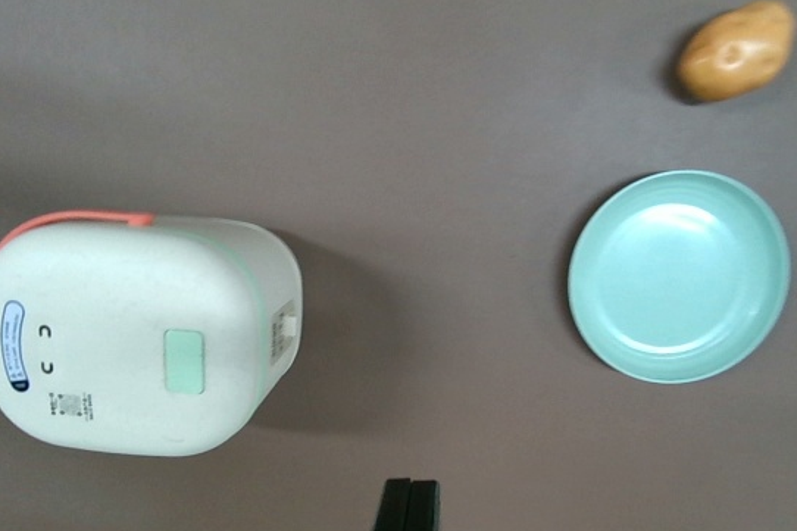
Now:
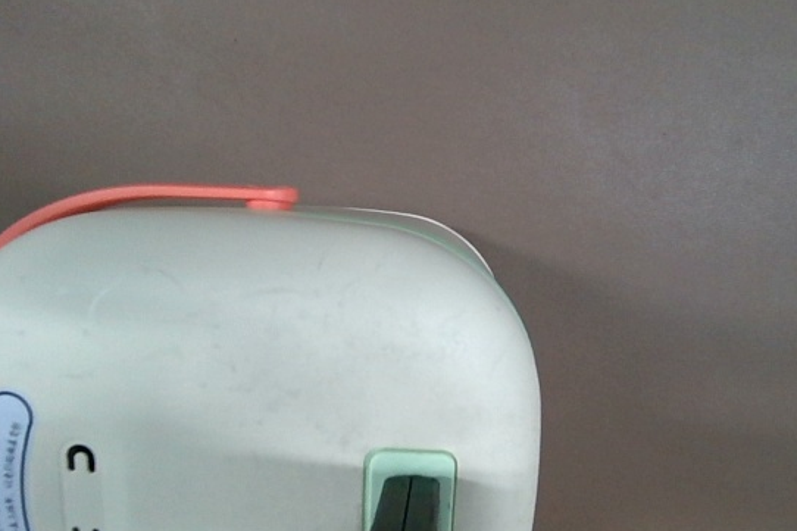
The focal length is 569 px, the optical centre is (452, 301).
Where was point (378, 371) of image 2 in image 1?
[168, 296]
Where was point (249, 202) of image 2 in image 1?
[128, 221]
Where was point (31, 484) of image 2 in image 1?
[23, 342]
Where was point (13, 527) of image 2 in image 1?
[15, 360]
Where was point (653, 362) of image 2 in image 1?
[406, 316]
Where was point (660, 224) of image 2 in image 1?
[405, 232]
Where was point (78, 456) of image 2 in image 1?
[43, 330]
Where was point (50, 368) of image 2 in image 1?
[32, 291]
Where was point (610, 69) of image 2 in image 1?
[371, 139]
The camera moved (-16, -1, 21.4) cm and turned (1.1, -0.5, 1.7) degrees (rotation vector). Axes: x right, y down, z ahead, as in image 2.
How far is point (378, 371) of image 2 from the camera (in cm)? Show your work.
Same point in image 1: (168, 296)
Lens distortion: small
With the camera's turn undone = (168, 296) rotated by (-1.1, 0.5, -1.7) degrees = (174, 315)
Shift in x = 174 - 378 = -204 px
Pixels from centre = 174 - 452 = -278 px
Depth = (focal length · move right - pixels from centre · move ahead) / shift = (569 · (-16) - (-278) · 21.4) / (-204) = (-9104 - (-5949.2)) / (-204) = -3154.8 / (-204) = 15.5 cm
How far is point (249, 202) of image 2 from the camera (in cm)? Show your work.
Same point in image 1: (128, 221)
Lens distortion: small
With the camera's turn undone = (128, 221) rotated by (-1.1, 0.5, -1.7) degrees = (133, 242)
Shift in x = 133 - 249 = -116 px
Pixels from centre = 133 - 452 = -319 px
Depth = (focal length · move right - pixels from centre · move ahead) / shift = (569 · (-16) - (-319) · 21.4) / (-116) = (-9104 - (-6826.6)) / (-116) = -2277.4 / (-116) = 19.6 cm
